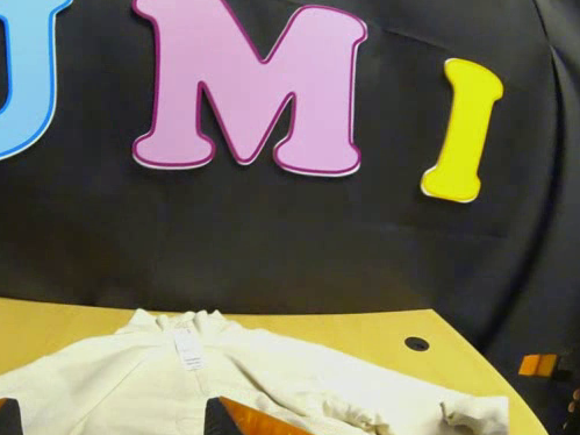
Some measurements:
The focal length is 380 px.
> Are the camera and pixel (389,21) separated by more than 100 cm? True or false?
False.
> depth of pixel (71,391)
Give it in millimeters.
Around 364 mm.
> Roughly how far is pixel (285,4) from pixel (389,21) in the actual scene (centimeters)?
~18.3 cm
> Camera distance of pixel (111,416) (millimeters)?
About 338 mm.
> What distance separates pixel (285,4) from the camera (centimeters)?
I'd estimate 47.3 cm.
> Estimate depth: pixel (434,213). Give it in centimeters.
It's roughly 69.9 cm from the lens.
